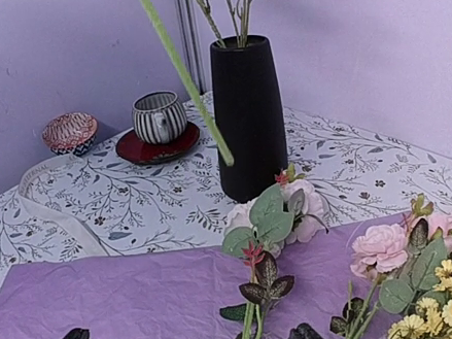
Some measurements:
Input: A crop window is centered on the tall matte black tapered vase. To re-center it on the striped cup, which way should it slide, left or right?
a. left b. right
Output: a. left
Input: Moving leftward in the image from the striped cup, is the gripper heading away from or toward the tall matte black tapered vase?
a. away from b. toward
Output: a. away from
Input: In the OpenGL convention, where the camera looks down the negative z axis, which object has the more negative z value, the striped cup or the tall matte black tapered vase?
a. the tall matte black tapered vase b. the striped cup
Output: b. the striped cup
